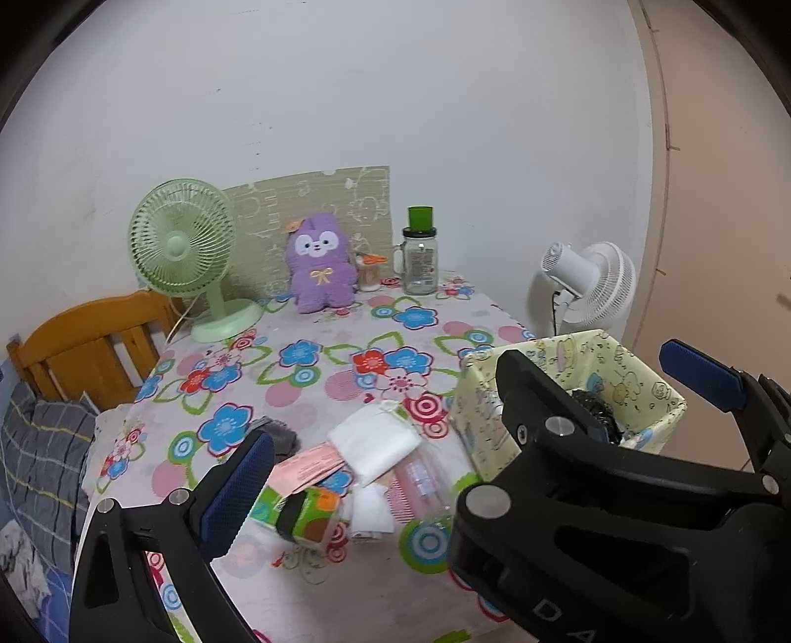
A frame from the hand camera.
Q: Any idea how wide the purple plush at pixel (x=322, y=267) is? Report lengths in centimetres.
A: Roughly 13.7 centimetres.
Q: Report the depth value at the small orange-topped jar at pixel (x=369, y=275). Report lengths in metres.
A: Depth: 0.663 metres.
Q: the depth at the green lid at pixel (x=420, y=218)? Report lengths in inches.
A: The green lid at pixel (x=420, y=218) sits about 22.7 inches away.
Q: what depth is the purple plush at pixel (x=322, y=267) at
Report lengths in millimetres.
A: Roughly 584 millimetres.
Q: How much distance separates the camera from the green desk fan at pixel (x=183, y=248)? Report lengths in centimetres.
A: Somewhere near 38.7 centimetres.
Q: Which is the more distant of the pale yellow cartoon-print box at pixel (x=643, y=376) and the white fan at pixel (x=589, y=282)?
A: Farther: the white fan
